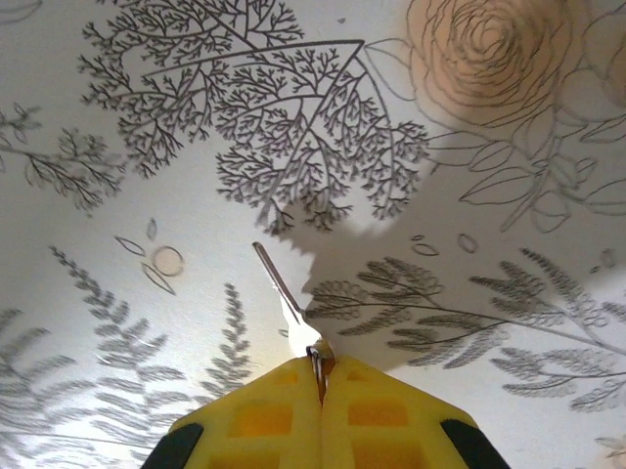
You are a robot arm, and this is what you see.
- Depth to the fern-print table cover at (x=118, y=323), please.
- 9.4 cm
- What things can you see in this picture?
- Yellow gripper, small metallic object, botanical-print surface
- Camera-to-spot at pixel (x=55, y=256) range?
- 9.2 cm
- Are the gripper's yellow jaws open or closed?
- The yellow jaws are closed together, with a slim metallic object at their tips.
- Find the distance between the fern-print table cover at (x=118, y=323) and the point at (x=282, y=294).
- 4.2 cm
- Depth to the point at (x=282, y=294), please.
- 9.3 cm
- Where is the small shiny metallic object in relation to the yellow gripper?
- Between the tips of its jaws
